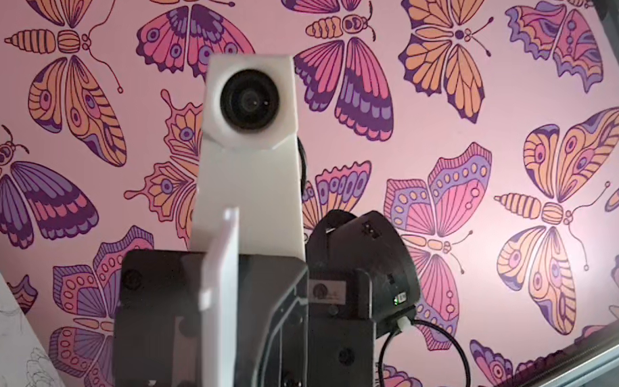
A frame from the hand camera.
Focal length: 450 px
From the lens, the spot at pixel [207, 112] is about 17.3 cm away.
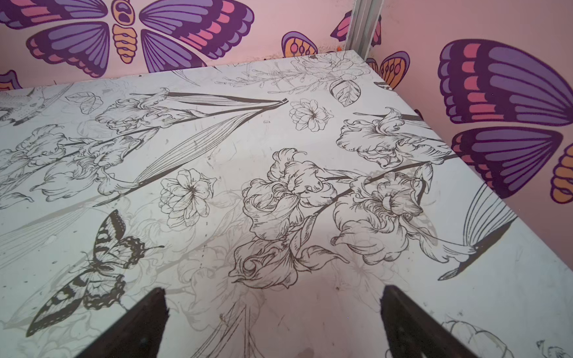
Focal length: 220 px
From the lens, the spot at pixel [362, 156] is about 25.3 cm away.
